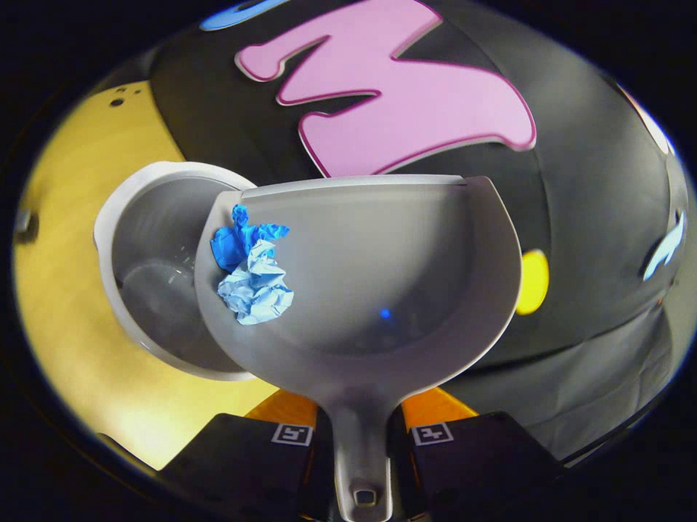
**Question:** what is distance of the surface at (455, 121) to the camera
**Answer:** 24.2 centimetres

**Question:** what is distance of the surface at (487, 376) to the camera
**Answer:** 48.7 centimetres

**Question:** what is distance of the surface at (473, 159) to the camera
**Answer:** 27.5 centimetres

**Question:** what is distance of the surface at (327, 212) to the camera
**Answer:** 15.2 centimetres

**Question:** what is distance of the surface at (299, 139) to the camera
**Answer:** 32.5 centimetres

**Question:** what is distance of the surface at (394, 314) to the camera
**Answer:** 14.5 centimetres

